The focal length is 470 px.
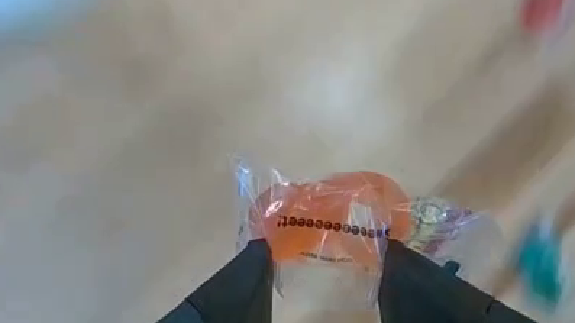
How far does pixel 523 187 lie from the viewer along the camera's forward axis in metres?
0.292

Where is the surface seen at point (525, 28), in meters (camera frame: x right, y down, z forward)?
(0.145, -0.081, 0.289)

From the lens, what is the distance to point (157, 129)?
237mm

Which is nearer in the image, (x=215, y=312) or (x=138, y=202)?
(x=215, y=312)

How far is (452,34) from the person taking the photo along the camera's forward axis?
27.7cm

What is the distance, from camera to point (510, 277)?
0.290 m

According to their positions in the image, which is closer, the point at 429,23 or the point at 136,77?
the point at 136,77

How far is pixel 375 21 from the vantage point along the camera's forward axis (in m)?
0.265

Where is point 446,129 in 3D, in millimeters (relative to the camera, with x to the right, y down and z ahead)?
(94, -18, 278)

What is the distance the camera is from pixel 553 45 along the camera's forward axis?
0.967 ft

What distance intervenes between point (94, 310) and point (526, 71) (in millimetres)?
283

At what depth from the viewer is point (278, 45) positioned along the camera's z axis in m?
0.252

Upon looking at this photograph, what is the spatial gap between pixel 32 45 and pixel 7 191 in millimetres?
70

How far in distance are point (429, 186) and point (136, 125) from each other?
0.167 m

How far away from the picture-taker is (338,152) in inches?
10.27

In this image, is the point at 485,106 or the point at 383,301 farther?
the point at 485,106

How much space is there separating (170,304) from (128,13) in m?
0.148

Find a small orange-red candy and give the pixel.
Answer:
[326, 225]
